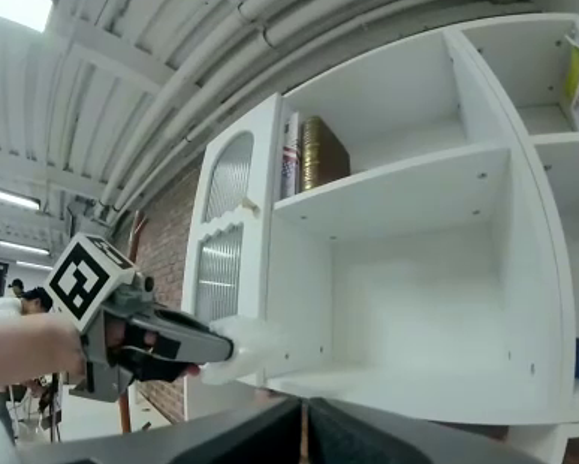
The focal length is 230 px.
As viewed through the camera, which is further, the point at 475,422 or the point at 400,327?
the point at 400,327

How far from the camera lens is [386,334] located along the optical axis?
1.434ft

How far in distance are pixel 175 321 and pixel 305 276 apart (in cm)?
29.4

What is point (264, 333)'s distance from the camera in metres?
0.25

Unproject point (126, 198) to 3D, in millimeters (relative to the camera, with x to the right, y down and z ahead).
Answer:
(-1675, -418, 2132)

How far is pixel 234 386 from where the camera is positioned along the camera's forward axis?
55.4 cm

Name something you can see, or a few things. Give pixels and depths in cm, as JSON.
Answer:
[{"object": "pack", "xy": [247, 342], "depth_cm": 22.6}]

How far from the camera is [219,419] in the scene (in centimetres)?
6.5

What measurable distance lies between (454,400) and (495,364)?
227 millimetres

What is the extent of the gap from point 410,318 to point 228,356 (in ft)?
1.29

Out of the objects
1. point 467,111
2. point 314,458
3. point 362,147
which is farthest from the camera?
point 362,147

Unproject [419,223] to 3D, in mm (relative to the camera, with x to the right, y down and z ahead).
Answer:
(270, -27, 438)

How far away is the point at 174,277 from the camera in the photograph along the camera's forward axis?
1334 mm

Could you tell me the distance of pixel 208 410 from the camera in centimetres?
46.8

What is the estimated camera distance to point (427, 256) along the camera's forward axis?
445 mm

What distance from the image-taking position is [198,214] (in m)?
0.60

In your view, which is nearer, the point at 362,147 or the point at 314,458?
the point at 314,458

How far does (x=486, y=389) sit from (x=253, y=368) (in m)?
0.32
